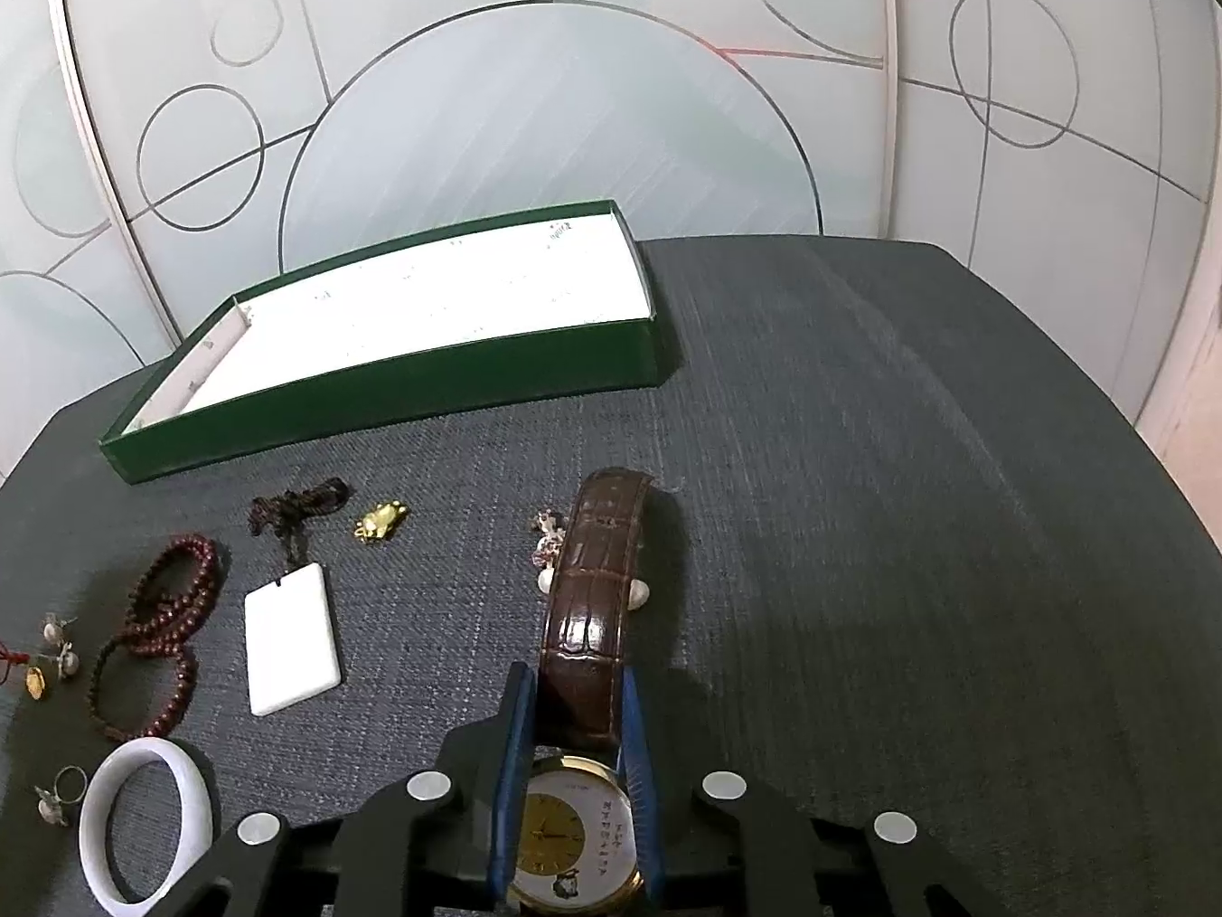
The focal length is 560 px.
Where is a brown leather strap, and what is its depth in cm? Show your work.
Location: (580, 650)
Endpoints: (549, 605), (627, 615)
Size in the image = sqrt((627 - 549)^2 + (615 - 605)^2) = 79 px
True size: about 1.8 cm
Depth = focal length * true size / size in the image = 560 * 1.8 / 79 = 12.8 cm
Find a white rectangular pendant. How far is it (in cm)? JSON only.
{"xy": [289, 626], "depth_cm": 17.5}
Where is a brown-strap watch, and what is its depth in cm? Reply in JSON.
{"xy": [576, 878], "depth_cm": 10.4}
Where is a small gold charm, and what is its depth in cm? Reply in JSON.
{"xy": [380, 524], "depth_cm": 20.3}
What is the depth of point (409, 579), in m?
0.187
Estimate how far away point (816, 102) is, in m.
0.323
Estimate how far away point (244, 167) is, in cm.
34.0
